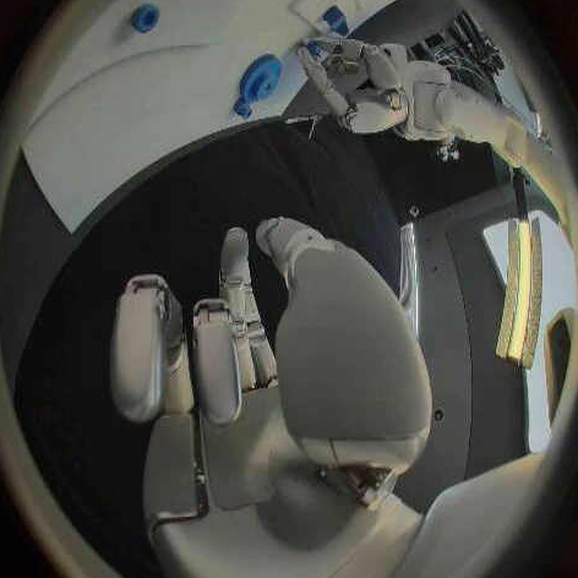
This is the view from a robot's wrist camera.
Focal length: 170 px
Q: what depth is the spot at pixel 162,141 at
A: 11.7 centimetres.
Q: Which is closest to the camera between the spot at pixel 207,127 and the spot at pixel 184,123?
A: The spot at pixel 184,123.
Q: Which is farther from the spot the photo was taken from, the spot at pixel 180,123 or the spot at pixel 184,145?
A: The spot at pixel 184,145.
